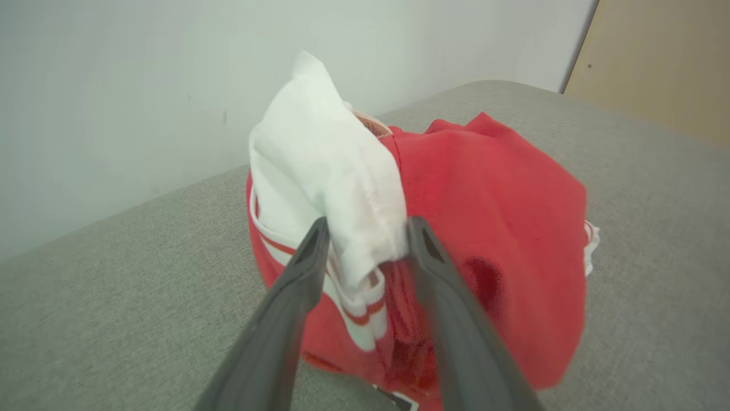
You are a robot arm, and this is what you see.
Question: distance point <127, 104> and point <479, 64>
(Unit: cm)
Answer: about 73.2 cm

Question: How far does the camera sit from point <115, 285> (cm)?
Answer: about 15.5 cm

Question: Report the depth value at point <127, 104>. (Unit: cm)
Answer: about 31.9 cm

